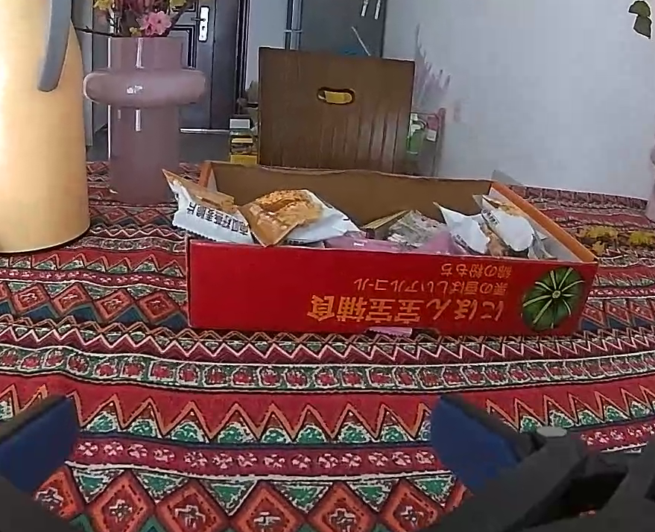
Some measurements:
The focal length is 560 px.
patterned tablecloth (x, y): 261,384
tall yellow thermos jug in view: Yes
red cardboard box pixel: 391,287
